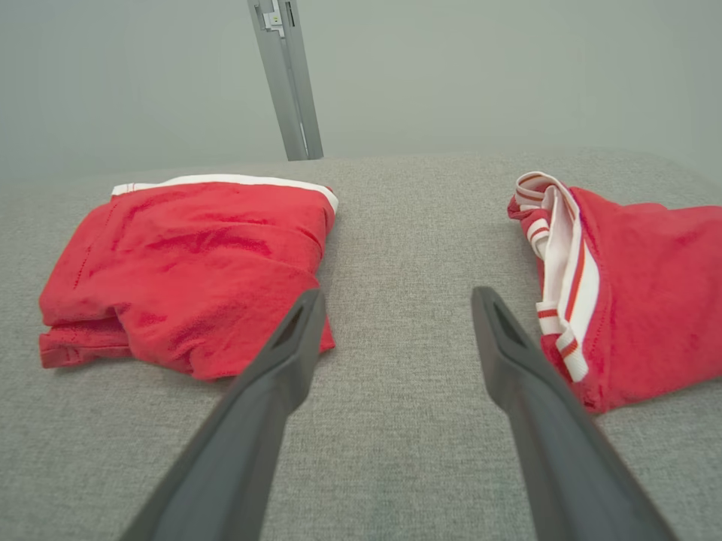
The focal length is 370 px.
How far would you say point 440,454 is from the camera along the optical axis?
0.157 meters

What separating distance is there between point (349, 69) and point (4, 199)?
0.512 m

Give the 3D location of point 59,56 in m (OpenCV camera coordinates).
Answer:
(-0.538, -0.382, 0.675)

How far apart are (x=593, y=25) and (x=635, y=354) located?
630 millimetres

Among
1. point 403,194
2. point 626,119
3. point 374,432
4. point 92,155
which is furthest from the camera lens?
point 92,155

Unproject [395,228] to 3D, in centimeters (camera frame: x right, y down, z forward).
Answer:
(2.7, -3.1, 28.1)

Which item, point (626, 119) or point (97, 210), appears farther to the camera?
point (626, 119)

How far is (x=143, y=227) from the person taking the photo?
238mm

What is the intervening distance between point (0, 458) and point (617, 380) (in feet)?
0.943

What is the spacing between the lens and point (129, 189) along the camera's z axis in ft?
0.929

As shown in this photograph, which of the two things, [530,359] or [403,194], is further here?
[403,194]

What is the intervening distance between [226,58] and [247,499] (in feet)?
2.424

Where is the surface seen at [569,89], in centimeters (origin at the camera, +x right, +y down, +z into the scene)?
(35.9, -31.3, 61.4)

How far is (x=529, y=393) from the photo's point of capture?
0.072 meters

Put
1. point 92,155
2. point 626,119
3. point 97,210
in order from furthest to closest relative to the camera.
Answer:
point 92,155
point 626,119
point 97,210

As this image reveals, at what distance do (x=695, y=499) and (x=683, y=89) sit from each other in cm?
73.6

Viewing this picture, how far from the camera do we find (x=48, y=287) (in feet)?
0.710

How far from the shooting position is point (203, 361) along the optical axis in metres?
0.177

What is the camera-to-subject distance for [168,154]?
30.35 inches

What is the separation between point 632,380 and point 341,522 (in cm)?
13.6

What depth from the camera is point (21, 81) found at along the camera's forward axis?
71.0cm

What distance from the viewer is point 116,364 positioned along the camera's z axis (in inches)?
8.35

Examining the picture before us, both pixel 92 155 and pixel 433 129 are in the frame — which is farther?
pixel 92 155
